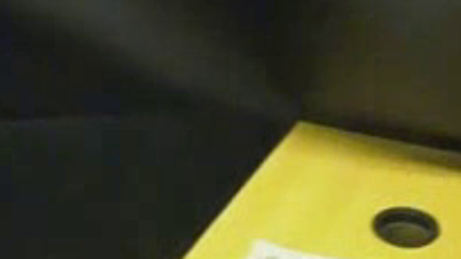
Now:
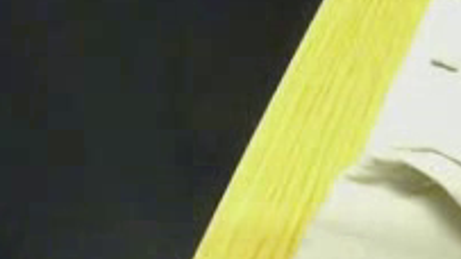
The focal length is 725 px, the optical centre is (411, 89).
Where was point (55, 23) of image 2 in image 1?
[49, 224]
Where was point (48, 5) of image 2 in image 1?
[46, 213]
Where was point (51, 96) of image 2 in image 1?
out of view
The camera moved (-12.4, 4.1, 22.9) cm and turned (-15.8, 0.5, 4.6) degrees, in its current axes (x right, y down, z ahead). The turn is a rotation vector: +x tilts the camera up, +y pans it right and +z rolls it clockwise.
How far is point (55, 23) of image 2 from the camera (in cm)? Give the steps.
In image 1: (49, 224)
Lens distortion: too large to triangulate
Estimated depth ≈ 37.4 cm
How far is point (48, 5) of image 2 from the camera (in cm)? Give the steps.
In image 1: (46, 213)
Lens distortion: too large to triangulate
Estimated depth ≈ 36.7 cm
